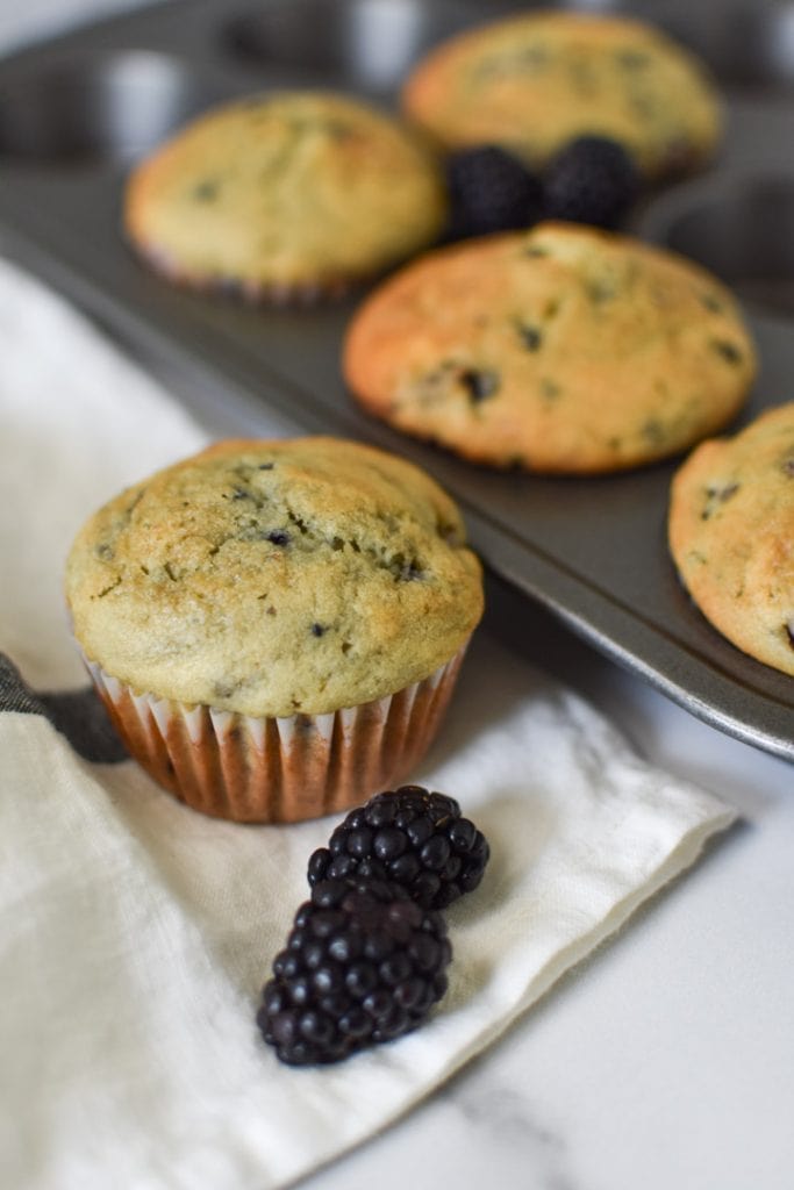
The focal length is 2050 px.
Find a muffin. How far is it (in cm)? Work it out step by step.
Location: (277, 624)
Edge pixels: (87, 662), (480, 578)
Size in pixels = sqrt((480 - 87)**2 + (662 - 578)**2) = 402 px
Physical size ~ 6.9 cm
Depth = focal length * physical size / size in pixels = 2050 * 6.9 / 402 = 35.2 cm
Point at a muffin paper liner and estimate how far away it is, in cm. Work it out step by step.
Location: (278, 748)
Edge pixels: (128, 748), (428, 745)
Size in pixels = sqrt((428 - 128)**2 + (748 - 745)**2) = 300 px
Physical size ~ 5.2 cm
Depth = focal length * physical size / size in pixels = 2050 * 5.2 / 300 = 35.5 cm
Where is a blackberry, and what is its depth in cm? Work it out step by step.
Location: (352, 973)
Edge pixels: (274, 1046), (419, 908)
Size in pixels = sqrt((419 - 274)**2 + (1046 - 908)**2) = 200 px
Physical size ~ 3.0 cm
Depth = focal length * physical size / size in pixels = 2050 * 3.0 / 200 = 30.8 cm
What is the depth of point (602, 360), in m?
0.41
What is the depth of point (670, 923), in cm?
34.5
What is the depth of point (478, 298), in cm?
42.5
